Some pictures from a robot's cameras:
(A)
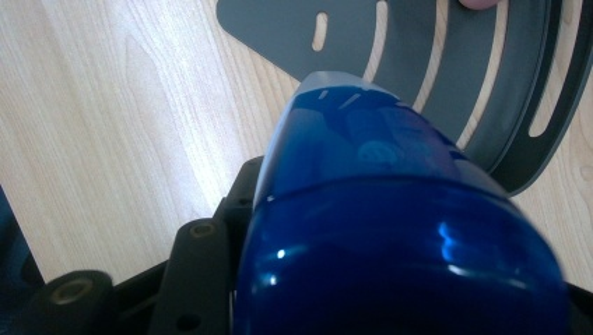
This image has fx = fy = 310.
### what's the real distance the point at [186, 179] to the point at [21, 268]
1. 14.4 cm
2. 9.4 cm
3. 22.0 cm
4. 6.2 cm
3

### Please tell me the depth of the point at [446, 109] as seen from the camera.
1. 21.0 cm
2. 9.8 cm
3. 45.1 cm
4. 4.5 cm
1

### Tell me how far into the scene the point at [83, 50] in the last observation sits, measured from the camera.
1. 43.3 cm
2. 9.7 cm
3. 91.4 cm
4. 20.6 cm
4

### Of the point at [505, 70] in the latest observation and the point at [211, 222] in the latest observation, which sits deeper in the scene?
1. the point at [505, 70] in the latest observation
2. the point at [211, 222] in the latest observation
1

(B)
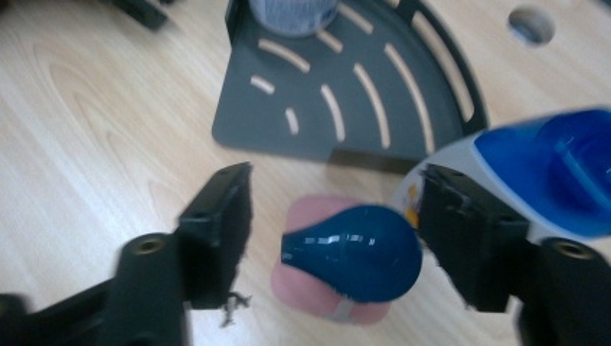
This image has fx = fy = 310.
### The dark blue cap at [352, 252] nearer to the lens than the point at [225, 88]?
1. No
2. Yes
2

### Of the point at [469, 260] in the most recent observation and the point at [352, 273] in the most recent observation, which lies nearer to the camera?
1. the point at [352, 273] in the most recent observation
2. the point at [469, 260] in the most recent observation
2

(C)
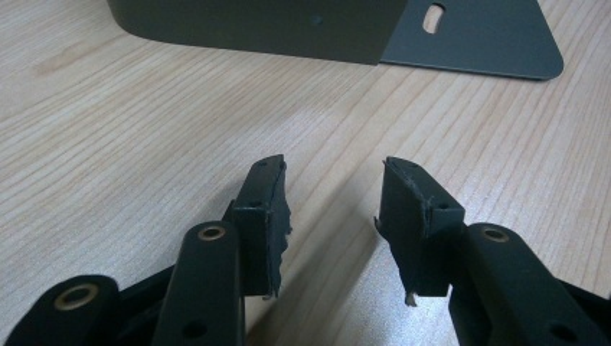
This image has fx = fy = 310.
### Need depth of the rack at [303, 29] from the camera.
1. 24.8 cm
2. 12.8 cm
2

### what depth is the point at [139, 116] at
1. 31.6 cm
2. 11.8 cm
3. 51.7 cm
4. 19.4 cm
2

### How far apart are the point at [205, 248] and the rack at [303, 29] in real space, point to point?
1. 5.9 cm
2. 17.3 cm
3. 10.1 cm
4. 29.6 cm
3

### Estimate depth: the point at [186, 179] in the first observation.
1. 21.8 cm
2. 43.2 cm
1

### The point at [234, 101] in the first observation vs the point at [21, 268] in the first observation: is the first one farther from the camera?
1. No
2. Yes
1

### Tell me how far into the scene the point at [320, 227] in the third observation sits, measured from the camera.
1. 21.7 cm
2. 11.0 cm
2

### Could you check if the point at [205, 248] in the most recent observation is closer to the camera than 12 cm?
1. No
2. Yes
2

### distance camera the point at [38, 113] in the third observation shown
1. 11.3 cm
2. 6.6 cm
1

